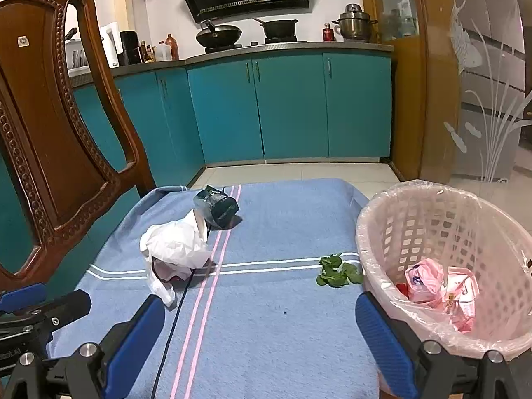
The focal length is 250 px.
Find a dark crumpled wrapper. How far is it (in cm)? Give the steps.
Location: (218, 207)
Edges: (204, 188), (230, 223)
Apparent span = sqrt((230 - 204)^2 + (223 - 188)^2) = 44 px
Actual span: about 6.8 cm
Depth = focal length * actual span / apparent span = 250 * 6.8 / 44 = 38.6 cm
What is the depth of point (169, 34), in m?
1.50
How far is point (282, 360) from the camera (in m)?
0.20
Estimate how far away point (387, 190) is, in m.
0.32
